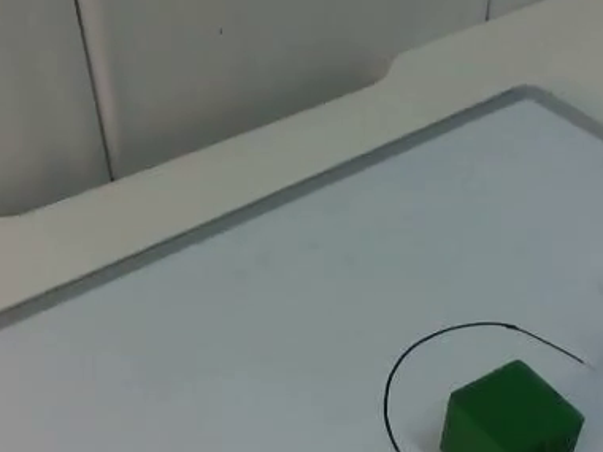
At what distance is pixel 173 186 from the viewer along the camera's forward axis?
0.74 meters

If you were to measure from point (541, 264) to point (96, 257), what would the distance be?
305mm

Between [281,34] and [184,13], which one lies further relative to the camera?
[281,34]

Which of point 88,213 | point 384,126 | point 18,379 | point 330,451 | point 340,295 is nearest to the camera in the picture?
point 330,451

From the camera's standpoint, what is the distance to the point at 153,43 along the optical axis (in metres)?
0.74

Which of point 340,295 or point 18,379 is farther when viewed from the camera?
point 340,295

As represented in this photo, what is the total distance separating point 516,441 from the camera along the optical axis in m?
0.48

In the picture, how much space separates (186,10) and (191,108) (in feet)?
0.28

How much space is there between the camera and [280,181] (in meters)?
0.74

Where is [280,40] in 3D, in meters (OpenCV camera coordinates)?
(-0.018, -0.152, 0.817)

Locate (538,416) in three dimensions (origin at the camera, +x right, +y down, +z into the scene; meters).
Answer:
(0.121, 0.097, 0.490)

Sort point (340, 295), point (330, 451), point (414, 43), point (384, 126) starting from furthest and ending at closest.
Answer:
point (414, 43) > point (384, 126) > point (340, 295) > point (330, 451)

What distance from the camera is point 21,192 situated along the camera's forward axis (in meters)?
0.75

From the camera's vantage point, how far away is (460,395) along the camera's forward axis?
1.646 feet

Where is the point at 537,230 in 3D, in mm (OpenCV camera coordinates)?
(166, 4, 687)

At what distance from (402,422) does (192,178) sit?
0.930 ft

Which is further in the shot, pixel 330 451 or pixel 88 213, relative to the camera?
pixel 88 213

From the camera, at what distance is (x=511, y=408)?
49.4 centimetres

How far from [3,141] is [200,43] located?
168 millimetres

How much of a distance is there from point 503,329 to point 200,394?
0.20 m

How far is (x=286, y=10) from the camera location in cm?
80.3

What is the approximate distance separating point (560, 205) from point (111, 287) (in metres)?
0.33

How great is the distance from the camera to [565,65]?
879 mm
